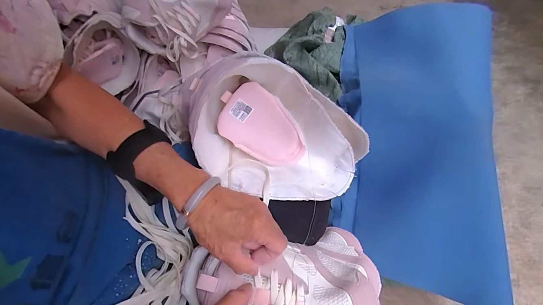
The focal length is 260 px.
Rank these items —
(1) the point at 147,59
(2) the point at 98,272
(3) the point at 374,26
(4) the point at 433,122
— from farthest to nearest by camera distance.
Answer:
(3) the point at 374,26, (1) the point at 147,59, (4) the point at 433,122, (2) the point at 98,272

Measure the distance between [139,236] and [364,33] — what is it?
2.610 ft

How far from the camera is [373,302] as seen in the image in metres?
0.291

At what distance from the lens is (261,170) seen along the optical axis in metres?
0.358

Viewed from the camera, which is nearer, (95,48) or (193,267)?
(193,267)

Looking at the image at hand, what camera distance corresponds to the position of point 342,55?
2.463ft

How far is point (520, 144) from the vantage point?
81.3 cm

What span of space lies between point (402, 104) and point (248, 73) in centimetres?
41.1

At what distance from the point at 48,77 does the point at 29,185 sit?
105 mm

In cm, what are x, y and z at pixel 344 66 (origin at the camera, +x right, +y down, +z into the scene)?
(20.3, -24.2, 73.5)

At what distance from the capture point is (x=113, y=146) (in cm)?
27.2

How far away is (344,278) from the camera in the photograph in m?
0.310

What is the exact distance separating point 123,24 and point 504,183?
1.073 m

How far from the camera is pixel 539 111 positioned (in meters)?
0.868

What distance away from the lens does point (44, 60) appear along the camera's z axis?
23.9 centimetres

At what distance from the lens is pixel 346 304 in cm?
28.5

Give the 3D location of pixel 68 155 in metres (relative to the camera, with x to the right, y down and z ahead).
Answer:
(-0.212, 0.003, 0.274)

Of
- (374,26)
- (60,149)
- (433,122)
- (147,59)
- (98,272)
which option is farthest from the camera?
(374,26)

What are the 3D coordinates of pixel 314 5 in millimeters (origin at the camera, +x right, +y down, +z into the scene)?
(181, -623, 1105)

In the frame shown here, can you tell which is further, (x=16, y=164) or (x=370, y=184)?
(x=370, y=184)

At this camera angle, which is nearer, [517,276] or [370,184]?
[370,184]

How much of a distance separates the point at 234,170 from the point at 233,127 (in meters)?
0.059

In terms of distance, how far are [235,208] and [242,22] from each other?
0.585m
